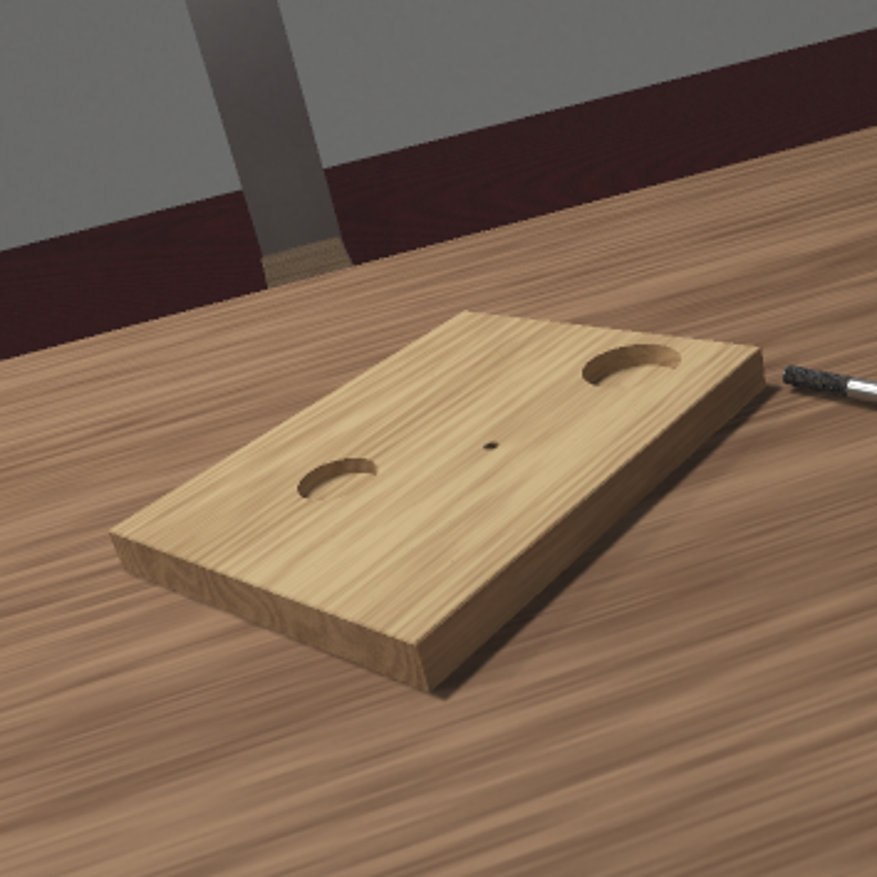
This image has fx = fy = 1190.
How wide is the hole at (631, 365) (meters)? Roughly 0.030 m
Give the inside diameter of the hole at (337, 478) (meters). Roughly 0.023 m
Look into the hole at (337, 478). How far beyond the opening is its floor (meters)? Roughly 0.005 m
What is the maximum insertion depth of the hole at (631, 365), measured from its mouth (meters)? Roughly 0.007 m
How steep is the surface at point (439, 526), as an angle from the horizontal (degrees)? Roughly 0°
